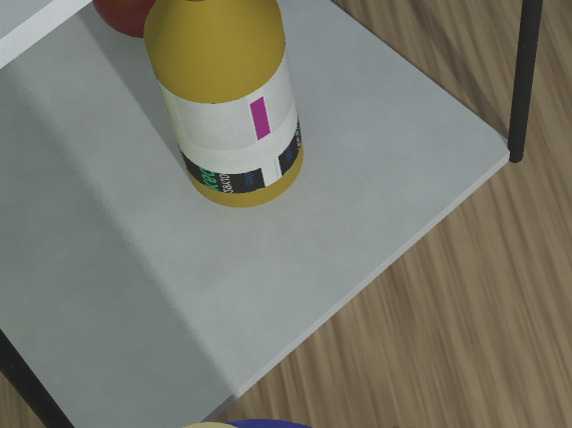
Work out how far the bottle at pixel (223, 73) is from the camera's viewpoint.
1. 34 cm
2. 13 cm
3. 54 cm
4. 21 cm
3.

Which one is more distant from the lens: point (110, 144) or point (154, 66)?
1. point (154, 66)
2. point (110, 144)
2.

Work out which of point (239, 125) and point (347, 44) is closer to the camera.
1. point (347, 44)
2. point (239, 125)
2.

For this image, determine the depth of point (71, 127).
1. 67 cm
2. 17 cm
3. 135 cm
4. 33 cm
1.

Could you tell me how far apart point (1, 87) and the bottle at pixel (223, 73) really are?
1. 42 cm
2. 20 cm
2.

How far is point (1, 87) from me, looking through this camera?
1. 69 cm
2. 314 cm
3. 189 cm
4. 114 cm
1.

What's the camera depth reading for point (32, 121)?
1. 68 cm
2. 145 cm
1.

need distance point (239, 125) to point (71, 127)
1. 20 cm
2. 14 cm
2.

